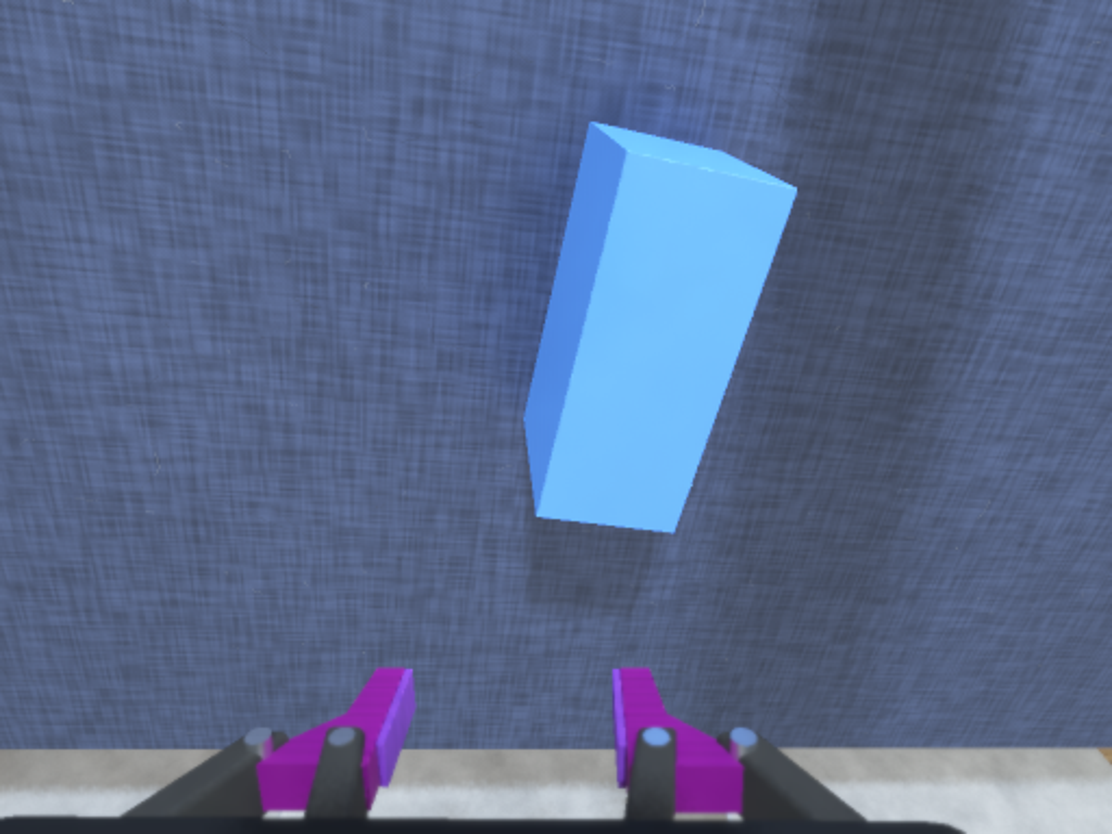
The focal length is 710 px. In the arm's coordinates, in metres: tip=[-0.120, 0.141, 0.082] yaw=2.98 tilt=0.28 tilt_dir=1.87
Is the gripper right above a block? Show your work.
Block: at (646, 324)
Spot straight below the gripper: (494, 375)
Error right in the image: about 0.046 m
Error up in the image: about 0.045 m
Image right, in the arm's axes = (cos(yaw), sin(yaw)) = (cos(2.98), sin(2.98)) = (-0.987, 0.161)
Image up, in the arm's axes = (-sin(yaw), cos(yaw)) = (-0.161, -0.987)
Move = error right * image right + error up * image up = 0.046 * (-0.987, 0.161) + 0.045 * (-0.161, -0.987) = (-0.053, -0.037) m
Target = tip + move = (-0.120, 0.141) + (-0.053, -0.037) = (-0.173, 0.104) m
Length of the move = sqrt((-0.053)^2 + (-0.037)^2) = 0.065 m
Lined up (within 0.02 m)? 0.065 >= 0.02, so no
